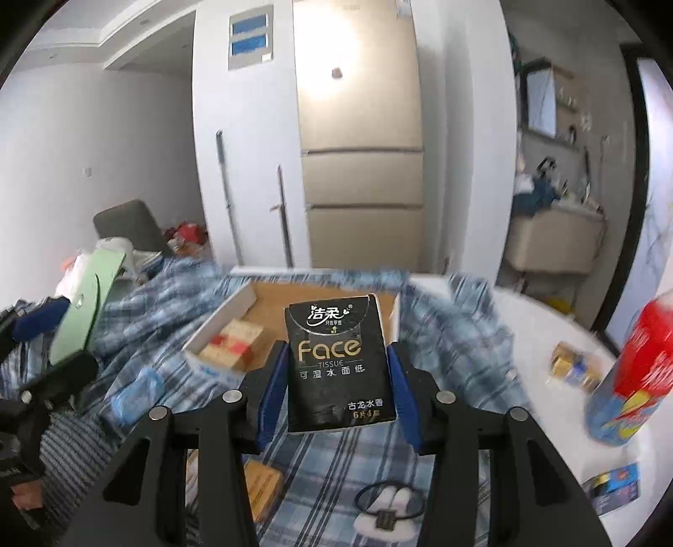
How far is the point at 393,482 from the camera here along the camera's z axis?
17.1 cm

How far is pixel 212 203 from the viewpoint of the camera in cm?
170.7

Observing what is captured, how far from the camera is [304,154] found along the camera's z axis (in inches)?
40.21

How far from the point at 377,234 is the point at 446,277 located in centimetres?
69.6

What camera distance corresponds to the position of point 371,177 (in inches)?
40.70

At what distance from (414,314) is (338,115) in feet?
3.02

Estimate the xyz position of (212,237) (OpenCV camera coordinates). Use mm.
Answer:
(-965, -345, 1846)

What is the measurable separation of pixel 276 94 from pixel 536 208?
5.338ft

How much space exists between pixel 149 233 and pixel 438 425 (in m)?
1.24

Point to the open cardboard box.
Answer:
[219, 320]

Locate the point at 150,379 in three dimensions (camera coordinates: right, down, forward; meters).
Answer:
(-0.225, 0.120, 0.239)

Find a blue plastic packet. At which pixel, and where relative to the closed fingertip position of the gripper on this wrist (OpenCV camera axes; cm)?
[136,390], offset (-23.8, 9.4, 9.0)

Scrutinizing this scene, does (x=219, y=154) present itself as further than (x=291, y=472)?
Yes

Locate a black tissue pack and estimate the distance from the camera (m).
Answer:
(339, 366), 0.109 m

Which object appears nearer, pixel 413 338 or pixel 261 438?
pixel 261 438

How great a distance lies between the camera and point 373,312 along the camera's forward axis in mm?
123

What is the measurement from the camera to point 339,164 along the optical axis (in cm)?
102.2

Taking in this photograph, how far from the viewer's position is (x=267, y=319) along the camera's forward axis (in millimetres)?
386

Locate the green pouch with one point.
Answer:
(86, 312)

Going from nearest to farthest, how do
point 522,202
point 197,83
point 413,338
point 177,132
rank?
point 413,338 → point 522,202 → point 197,83 → point 177,132

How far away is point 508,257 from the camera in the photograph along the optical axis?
1.25 meters
